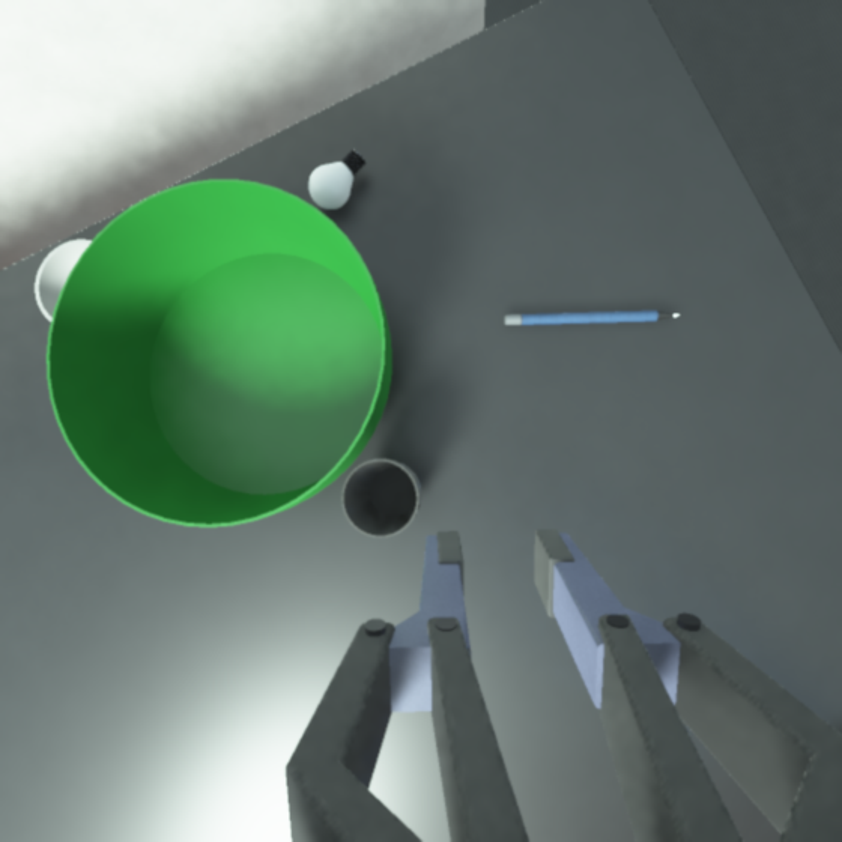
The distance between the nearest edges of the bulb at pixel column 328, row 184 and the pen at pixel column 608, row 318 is 17.5cm.
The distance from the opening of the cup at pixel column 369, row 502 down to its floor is 7.0cm.
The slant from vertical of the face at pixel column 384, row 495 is 90°.
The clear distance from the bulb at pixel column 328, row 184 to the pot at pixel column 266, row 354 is 4.0cm.
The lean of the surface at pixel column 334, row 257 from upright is 12°.
